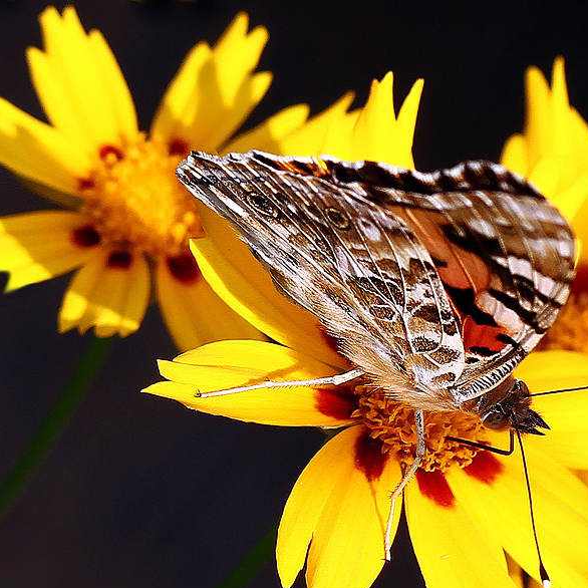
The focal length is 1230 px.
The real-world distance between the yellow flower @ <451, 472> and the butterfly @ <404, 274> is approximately two centimetres.
